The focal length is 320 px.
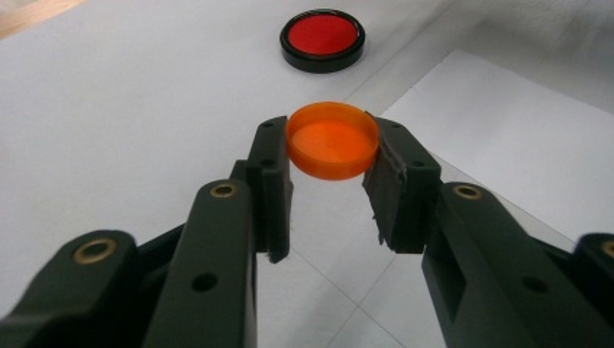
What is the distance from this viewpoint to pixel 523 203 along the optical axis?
0.583ft

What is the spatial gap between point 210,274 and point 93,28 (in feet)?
1.120

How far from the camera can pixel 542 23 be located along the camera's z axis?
267 mm

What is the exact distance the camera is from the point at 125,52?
27.2 centimetres

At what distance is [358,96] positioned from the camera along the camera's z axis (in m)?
0.230

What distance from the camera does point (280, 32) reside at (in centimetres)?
27.7

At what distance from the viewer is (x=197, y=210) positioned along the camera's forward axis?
7.1cm

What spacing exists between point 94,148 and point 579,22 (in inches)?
15.63

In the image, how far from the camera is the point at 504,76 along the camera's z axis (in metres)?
0.235

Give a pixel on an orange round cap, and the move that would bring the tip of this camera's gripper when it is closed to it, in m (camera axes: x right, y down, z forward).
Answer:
(332, 142), offset (0.004, -0.006, 0.000)

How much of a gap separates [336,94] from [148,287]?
19.4cm

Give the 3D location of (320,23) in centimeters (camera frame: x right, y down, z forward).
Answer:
(1.1, -12.5, 26.1)

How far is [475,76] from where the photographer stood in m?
0.236

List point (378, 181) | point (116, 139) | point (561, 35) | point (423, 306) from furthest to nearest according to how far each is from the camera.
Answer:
point (561, 35) → point (116, 139) → point (423, 306) → point (378, 181)

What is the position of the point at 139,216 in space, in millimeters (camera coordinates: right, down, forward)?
(-98, 25, 184)

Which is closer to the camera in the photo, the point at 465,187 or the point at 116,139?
the point at 465,187

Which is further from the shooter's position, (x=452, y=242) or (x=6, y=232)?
(x=6, y=232)

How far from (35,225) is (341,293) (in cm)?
18.1
